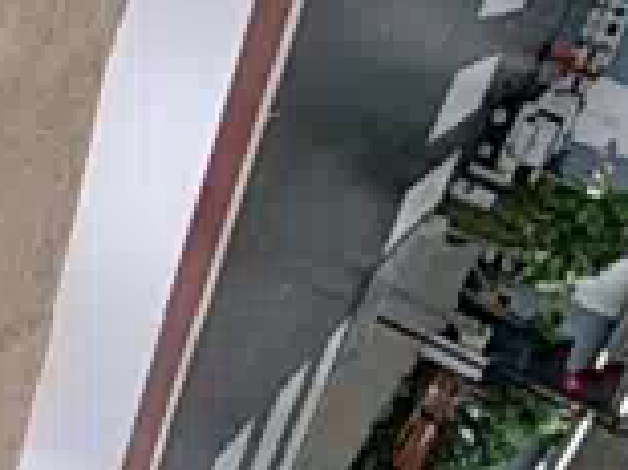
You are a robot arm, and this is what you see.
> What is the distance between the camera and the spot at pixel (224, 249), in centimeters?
347.2 centimeters
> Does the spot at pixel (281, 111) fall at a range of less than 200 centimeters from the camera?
no
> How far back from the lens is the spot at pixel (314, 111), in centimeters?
382.5 centimeters
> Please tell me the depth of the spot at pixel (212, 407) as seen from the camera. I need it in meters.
4.337 meters
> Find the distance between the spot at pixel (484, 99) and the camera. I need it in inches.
346.6 inches
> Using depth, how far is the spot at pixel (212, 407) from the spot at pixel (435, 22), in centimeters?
261.5 centimeters
